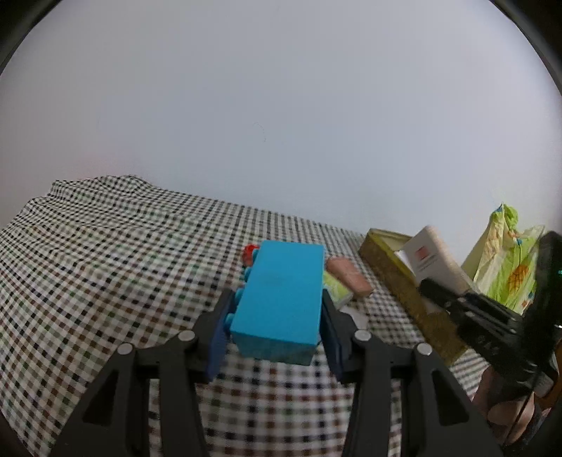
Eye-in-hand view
Is the spot at (347, 281) nearer the camera than the checked tablecloth at (105, 267), or is it the reverse? Reply in plain English.

The checked tablecloth at (105, 267) is in front.

depth check: the spot at (304, 346) vs the spot at (371, 157), which is farther
Reply in plain English.

That's the spot at (371, 157).

Depth to the spot at (109, 190), please. Report lengths in m. Reply in plain English.

The spot at (109, 190) sits about 0.326 metres away.

How much greater is the camera distance to the spot at (411, 183) than to the spot at (182, 279) (m)? Reply in plain English.

The gap is 0.207 metres.

Not the pixel distance, the real one: how far is the checked tablecloth at (105, 267) from the blue brick at (281, 298) (m)? Reply in plain English.

My estimate is 0.227 metres.

Is the blue brick at (281, 298) farther from the camera than the spot at (269, 113), or is it the other way around? Reply in plain English.

The spot at (269, 113) is deeper.

